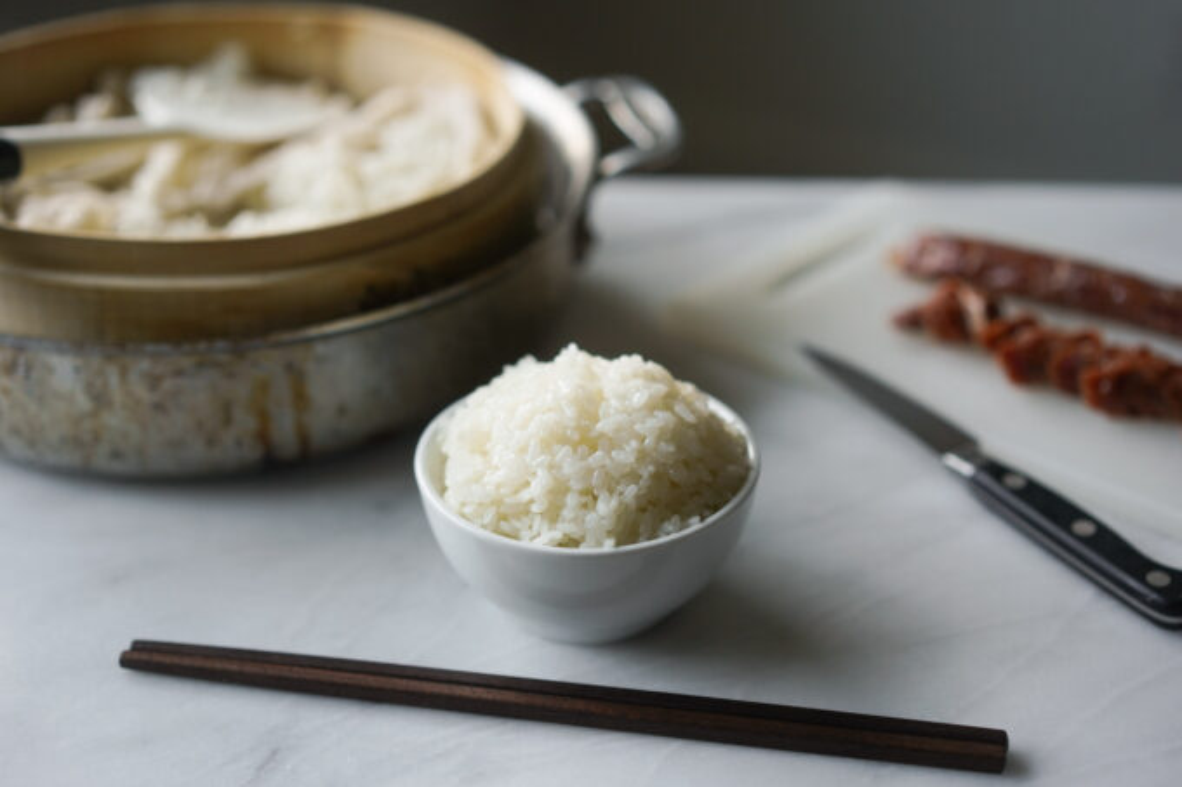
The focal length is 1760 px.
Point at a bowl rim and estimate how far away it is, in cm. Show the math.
Pixel: (584, 553)
Edges: (421, 497), (751, 490)
Size in the image = sqrt((751 - 421)^2 + (497 - 490)^2) = 330 px
Real size ≈ 9.9 cm
Distance from the camera = focal length * real size / size in the image = 1760 * 9.9 / 330 = 52.8 cm
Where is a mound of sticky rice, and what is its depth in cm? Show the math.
Pixel: (588, 452)
Edges: (445, 452), (744, 452)
Size in the image = 744 - 445 = 299 px
Real size ≈ 8.7 cm
Distance from the camera = focal length * real size / size in the image = 1760 * 8.7 / 299 = 51.2 cm
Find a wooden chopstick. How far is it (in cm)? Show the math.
Pixel: (593, 702)
Edges: (127, 654), (1003, 751)
Size in the image = sqrt((1003 - 127)^2 + (751 - 654)^2) = 881 px
Real size ≈ 25.6 cm
Distance from the camera = focal length * real size / size in the image = 1760 * 25.6 / 881 = 51.1 cm
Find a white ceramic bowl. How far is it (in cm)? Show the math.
Pixel: (581, 572)
Edges: (442, 548), (717, 568)
Size in the image = sqrt((717 - 442)^2 + (568 - 548)^2) = 276 px
Real size ≈ 8.0 cm
Distance from the camera = focal length * real size / size in the image = 1760 * 8.0 / 276 = 51.0 cm
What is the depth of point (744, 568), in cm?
57.6
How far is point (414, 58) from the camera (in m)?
0.773
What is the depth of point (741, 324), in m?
0.707
